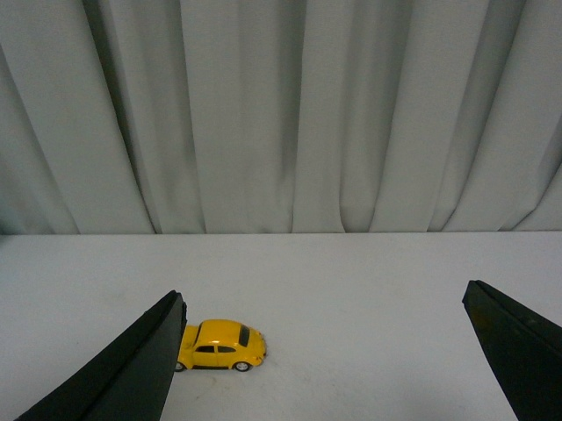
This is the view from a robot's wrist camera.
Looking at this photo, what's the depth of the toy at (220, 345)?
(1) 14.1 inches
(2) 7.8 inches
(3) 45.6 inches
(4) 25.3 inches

1

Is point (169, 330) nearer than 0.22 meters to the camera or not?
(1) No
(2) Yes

2

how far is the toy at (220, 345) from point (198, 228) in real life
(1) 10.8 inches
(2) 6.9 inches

1

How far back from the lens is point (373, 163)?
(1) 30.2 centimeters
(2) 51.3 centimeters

2

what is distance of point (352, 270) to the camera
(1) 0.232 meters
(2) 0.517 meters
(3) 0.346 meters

2

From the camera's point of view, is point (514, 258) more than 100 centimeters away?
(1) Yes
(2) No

2

